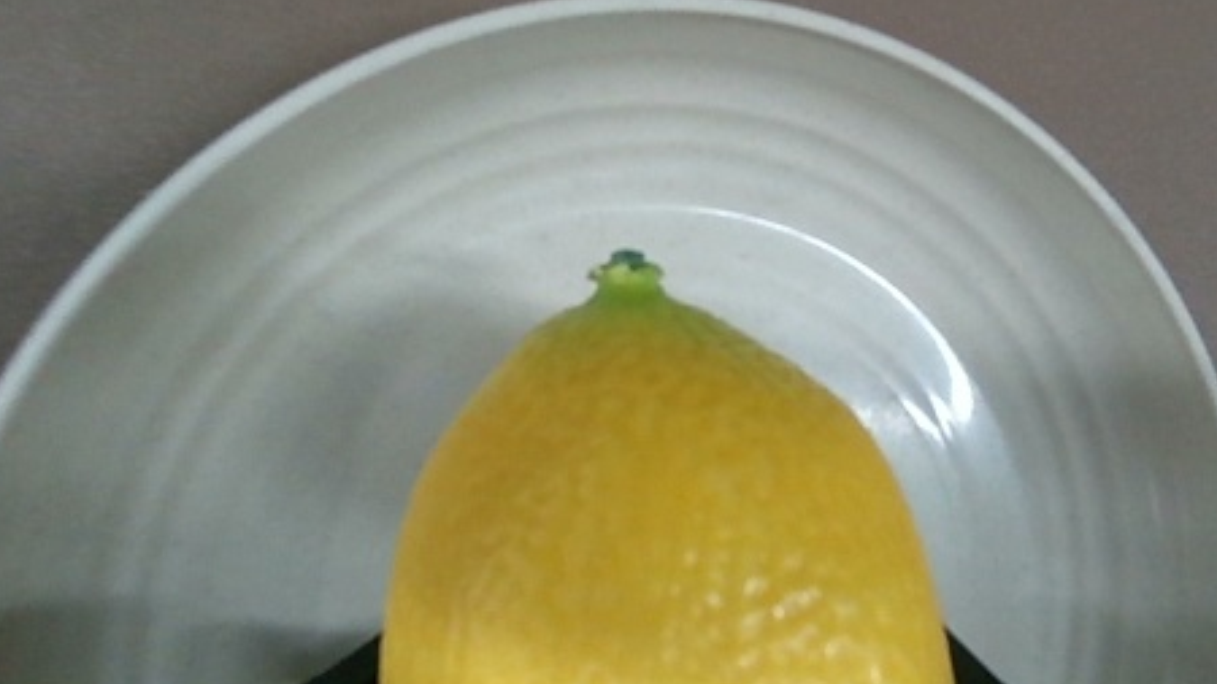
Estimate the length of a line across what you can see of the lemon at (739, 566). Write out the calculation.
Physical size ≈ 5.8 cm
Opposite edges: (396, 566), (926, 566)
Size in pixels = 926 - 396 = 530 px
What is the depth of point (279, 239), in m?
0.144
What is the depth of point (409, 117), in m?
0.146
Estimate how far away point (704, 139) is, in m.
0.164
